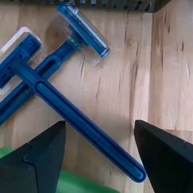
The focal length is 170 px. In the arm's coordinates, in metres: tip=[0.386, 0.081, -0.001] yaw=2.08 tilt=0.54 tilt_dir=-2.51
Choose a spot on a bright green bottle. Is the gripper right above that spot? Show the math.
Bright green bottle: at (72, 179)
Where the gripper would land: (103, 126)
Gap right in the image ≈ -0.019 m
Gap up in the image ≈ -0.030 m
Image right, in the arm's axes = (cos(yaw), sin(yaw)) = (cos(2.08), sin(2.08)) = (-0.487, 0.873)
Image up, in the arm's axes = (-sin(yaw), cos(yaw)) = (-0.873, -0.487)
Move = gap right × image right + gap up × image up = -0.019 × (-0.487, 0.873) + (-0.030) × (-0.873, -0.487) = (0.035, -0.002) m
New position = tip + move = (0.386, 0.081) + (0.035, -0.002) = (0.421, 0.079) m
Length of the move = √(0.035² + (-0.002)²) = 0.035 m
Lined up (within 0.02 m)? 0.035 ≥ 0.02, so no
